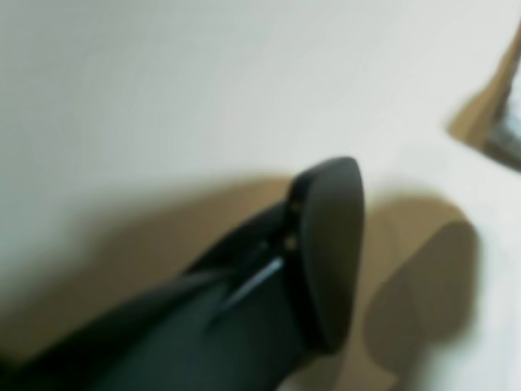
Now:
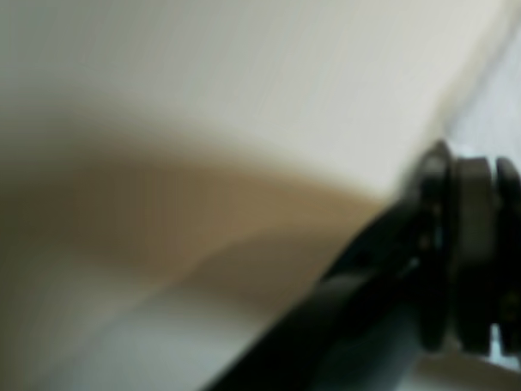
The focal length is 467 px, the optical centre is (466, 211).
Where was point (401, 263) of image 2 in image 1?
on the gripper
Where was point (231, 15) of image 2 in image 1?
out of view
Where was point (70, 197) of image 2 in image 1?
out of view
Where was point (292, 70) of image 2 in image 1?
out of view
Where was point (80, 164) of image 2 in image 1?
out of view
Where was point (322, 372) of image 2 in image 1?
on the gripper
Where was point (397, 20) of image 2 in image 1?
out of view
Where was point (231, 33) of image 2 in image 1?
out of view
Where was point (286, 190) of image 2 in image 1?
out of view
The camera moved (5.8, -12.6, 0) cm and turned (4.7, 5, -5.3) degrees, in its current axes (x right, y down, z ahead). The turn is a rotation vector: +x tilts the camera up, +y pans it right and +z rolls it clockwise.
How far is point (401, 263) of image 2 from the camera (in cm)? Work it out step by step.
Same point in image 1: it moves with the camera, so can't triangulate
Depth by eye ~ 8.5 cm
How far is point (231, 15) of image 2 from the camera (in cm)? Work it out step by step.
Same point in image 1: out of view, so can't triangulate
Depth by eye ~ 22.2 cm
